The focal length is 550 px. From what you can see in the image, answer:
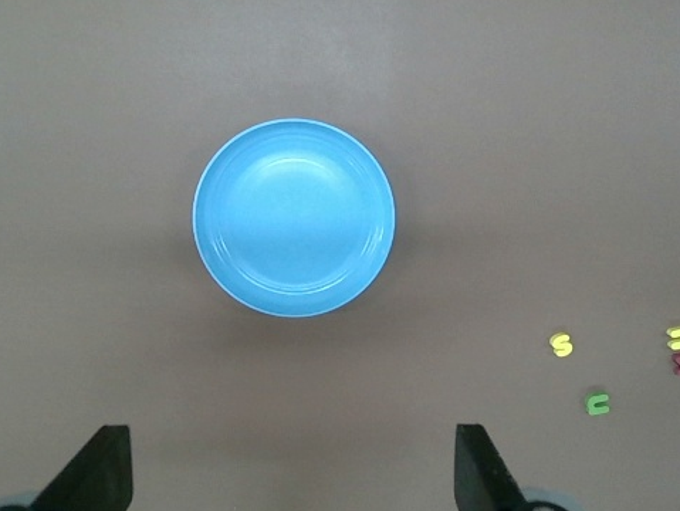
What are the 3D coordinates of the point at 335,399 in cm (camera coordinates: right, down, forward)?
(-0.5, 15.7, 61.1)

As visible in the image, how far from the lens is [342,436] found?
0.622 m

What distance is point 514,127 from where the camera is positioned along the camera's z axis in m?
0.556

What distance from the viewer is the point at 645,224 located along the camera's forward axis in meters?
0.588

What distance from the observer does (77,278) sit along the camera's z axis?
0.564 metres

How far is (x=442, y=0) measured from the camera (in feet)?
1.718

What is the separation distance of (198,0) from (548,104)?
0.361 meters

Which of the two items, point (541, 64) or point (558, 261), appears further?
point (558, 261)

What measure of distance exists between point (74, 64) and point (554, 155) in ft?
1.597

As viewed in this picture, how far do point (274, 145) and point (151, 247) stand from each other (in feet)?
0.543

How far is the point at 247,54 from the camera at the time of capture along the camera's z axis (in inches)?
20.64

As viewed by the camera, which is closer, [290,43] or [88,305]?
[290,43]

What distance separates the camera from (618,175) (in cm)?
57.4

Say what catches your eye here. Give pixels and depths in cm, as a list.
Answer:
- blue plate (295,217): 55.9 cm

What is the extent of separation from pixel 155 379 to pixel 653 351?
550mm

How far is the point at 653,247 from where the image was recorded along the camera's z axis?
0.594 metres

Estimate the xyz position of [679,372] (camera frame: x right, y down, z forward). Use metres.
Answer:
(0.382, 0.131, 0.629)

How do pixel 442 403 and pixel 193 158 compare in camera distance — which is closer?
pixel 193 158
